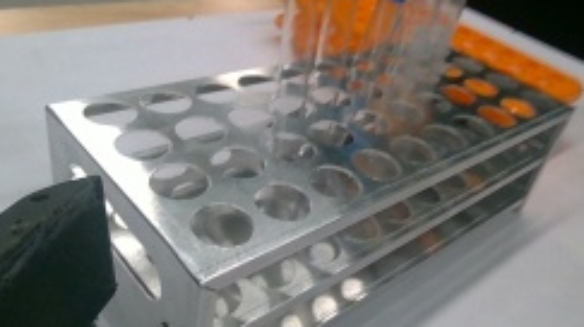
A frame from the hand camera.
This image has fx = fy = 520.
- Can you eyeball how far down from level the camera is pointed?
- around 33 deg
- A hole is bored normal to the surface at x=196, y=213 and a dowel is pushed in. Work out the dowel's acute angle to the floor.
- around 84 deg
